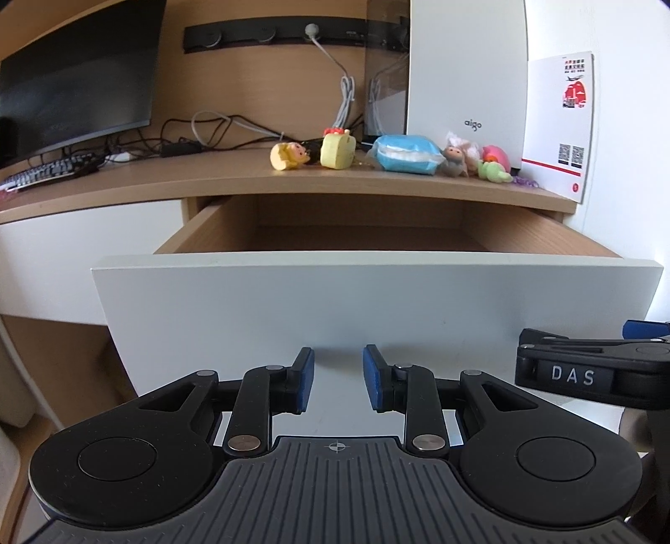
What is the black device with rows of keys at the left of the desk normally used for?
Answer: Typing on a computer
Say whether the drawer near (x=377, y=301) sits closer to the lens than the blue packet near (x=406, y=155) does.
Answer: Yes.
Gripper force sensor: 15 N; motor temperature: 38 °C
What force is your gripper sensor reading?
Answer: My gripper force sensor is reading 15 N.
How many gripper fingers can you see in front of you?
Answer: Two
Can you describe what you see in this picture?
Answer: A black gripper with blue-lined fingertips is in front of an open, white-fronted drawer under a wooden desk that holds a monitor, cables, a blue packet and some small toys.
